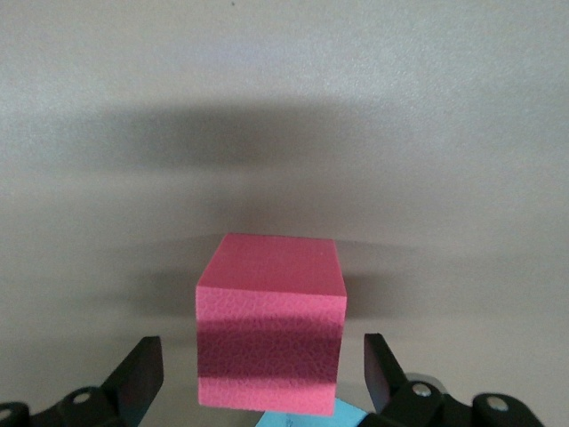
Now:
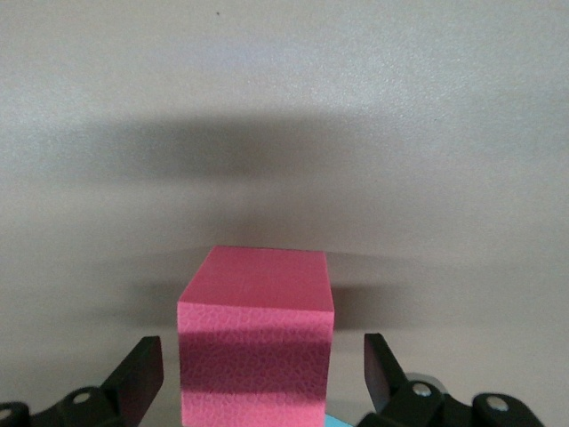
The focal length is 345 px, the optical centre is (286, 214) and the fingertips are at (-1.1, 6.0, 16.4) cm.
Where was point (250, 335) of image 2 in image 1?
[265, 318]
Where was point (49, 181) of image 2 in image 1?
[65, 168]
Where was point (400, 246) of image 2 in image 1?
[408, 235]
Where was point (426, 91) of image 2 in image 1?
[437, 83]
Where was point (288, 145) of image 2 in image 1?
[300, 135]
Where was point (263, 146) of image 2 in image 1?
[275, 135]
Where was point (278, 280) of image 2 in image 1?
[291, 266]
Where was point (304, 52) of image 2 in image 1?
[318, 43]
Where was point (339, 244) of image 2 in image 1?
[348, 232]
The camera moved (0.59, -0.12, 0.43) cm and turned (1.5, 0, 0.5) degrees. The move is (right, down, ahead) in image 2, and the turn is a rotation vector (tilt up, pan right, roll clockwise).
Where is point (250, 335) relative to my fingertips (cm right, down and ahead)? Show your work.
Same point in image 1: (265, 318)
Lens distortion: small
Without the rotation = (265, 318) rotated by (-1.5, 0, -0.5) degrees = (266, 328)
Disparity in x = 266 - 250 = 16 px
Pixels from centre = 266 - 286 = -20 px
Depth = (focal length * move right - pixels from centre * move ahead) / disparity = (345 * 0.59 - (-20) * 0.43) / 16 = (203.55 - (-8.6)) / 16 = 212.15 / 16 = 13.3 cm
Right of the camera = (x - centre x) * depth / focal length = (250 - 286) * 13.3 / 345 = -1.4 cm
Down from the camera = (y - centre y) * depth / focal length = (335 - 214) * 13.3 / 345 = 4.7 cm
From the fingertips = (right, down, depth) - fingertips = (-1.4, 4.7, 13.3) - (-1.1, 6.0, 16.4) = (-0.3, -1.3, -3.1) cm
Between the fingers? maybe
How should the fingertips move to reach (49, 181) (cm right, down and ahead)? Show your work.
Same point in image 1: (65, 168)
Lens distortion: small
Without the rotation = (65, 168) rotated by (-1.5, 0, -0.5) degrees = (65, 179)
Disparity in x = 65 - 49 = 16 px
Pixels from centre = 65 - 286 = -221 px
Depth = (focal length * move right - pixels from centre * move ahead) / disparity = (345 * 0.59 - (-221) * 0.43) / 16 = (203.55 - (-95.03)) / 16 = 298.58 / 16 = 18.7 cm
Right of the camera ≈ -13.0 cm
Down from the camera ≈ -1.9 cm
From the fingertips = (right, down, depth) - fingertips = (-13.0, -1.9, 18.7) - (-1.1, 6.0, 16.4) = (-11.9, -7.9, 2.3) cm
Between the fingers? no
